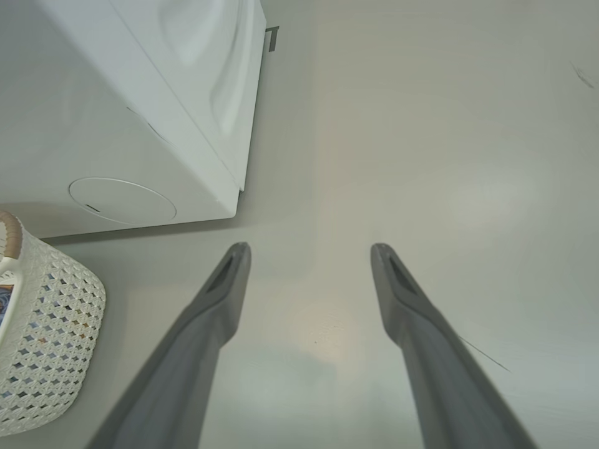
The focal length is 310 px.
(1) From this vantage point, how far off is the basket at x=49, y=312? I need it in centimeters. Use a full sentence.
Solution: The basket at x=49, y=312 sits 30.2 cm from the camera.
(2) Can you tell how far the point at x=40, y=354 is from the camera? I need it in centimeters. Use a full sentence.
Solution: The depth of the point at x=40, y=354 is 28.7 cm.
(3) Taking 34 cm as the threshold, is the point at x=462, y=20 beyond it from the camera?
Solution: Yes
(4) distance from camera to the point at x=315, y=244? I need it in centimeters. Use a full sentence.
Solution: The distance between the lens and the point at x=315, y=244 is 37.7 cm.
